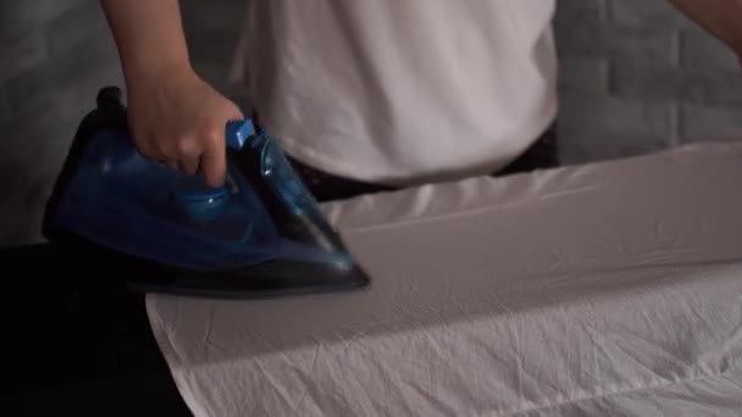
Operator: longest dimension the iron at pixel [195, 216]
Use a full sentence.
Robot: In real life, the iron at pixel [195, 216] is about 0.9 feet long.
Operator: please estimate depth for the iron at pixel [195, 216]
Use a full sentence.
Robot: The range from the camera to the iron at pixel [195, 216] is 4.0 feet.
